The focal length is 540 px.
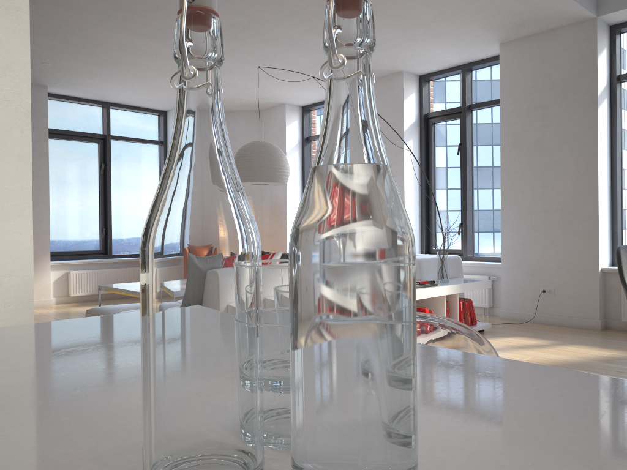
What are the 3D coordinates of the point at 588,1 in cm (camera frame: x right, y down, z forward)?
(255, -217, 504)

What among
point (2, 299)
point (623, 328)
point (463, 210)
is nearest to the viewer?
point (2, 299)

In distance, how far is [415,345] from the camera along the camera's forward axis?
27cm

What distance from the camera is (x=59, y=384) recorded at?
50 centimetres

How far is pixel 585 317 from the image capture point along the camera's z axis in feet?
17.4

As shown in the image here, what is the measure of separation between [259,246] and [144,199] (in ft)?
29.5

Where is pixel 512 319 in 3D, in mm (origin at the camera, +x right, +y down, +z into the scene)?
(2138, 903, 5825)

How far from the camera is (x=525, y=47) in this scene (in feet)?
18.7

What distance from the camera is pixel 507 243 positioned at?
231 inches

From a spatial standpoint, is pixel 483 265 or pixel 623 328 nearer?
pixel 623 328

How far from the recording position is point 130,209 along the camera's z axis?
28.5ft

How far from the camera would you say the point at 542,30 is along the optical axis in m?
5.51

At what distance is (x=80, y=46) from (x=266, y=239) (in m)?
4.14

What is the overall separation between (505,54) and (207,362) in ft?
20.7

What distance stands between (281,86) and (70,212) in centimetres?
364

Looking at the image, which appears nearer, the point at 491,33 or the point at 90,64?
the point at 491,33

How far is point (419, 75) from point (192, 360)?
7.28 m

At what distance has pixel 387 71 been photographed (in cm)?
690

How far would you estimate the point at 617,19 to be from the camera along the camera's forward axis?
524cm

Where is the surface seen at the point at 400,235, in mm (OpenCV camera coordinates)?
(41, 0, 257)

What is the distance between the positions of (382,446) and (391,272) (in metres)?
0.08

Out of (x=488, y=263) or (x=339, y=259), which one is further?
(x=488, y=263)

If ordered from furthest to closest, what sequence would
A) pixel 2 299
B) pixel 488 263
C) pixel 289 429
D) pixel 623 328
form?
pixel 488 263 > pixel 623 328 > pixel 2 299 > pixel 289 429
